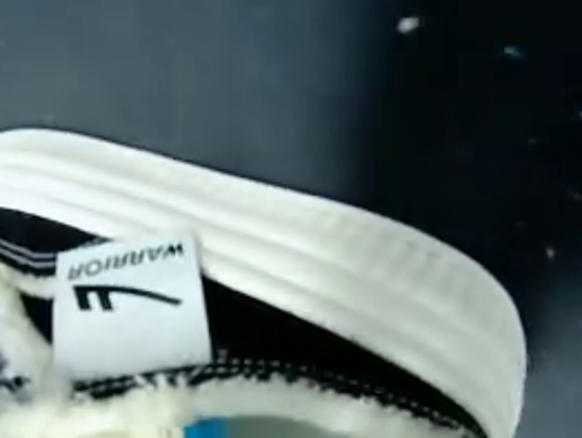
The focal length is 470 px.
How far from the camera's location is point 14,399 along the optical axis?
78mm

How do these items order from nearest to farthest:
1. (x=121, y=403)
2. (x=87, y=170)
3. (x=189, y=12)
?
1. (x=121, y=403)
2. (x=189, y=12)
3. (x=87, y=170)

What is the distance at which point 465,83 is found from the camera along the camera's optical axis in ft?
0.287

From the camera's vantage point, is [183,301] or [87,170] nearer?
[183,301]

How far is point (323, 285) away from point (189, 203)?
1.66 inches

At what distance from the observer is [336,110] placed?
0.342 ft

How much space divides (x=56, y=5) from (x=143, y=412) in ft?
0.369

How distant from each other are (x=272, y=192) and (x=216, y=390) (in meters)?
0.057

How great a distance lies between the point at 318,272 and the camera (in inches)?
4.03

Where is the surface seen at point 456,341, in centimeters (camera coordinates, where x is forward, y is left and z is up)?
(9.4, -3.6, -2.4)

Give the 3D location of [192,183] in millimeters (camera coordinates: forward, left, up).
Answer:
(125, 26, 10)

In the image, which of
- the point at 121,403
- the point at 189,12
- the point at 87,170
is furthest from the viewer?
the point at 87,170

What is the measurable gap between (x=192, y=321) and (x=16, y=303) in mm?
52

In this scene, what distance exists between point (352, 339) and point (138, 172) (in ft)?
0.250

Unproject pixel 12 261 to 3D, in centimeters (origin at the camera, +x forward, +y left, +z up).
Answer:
(11.8, 8.0, -0.8)

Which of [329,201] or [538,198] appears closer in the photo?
[538,198]

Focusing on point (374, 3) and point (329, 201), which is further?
point (329, 201)

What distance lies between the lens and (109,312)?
3.75 inches

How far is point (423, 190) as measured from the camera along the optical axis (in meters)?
0.106

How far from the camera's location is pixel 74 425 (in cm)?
7.7

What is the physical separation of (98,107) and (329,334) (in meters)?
0.096

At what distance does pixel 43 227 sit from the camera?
0.120 meters

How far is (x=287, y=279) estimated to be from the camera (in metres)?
0.102
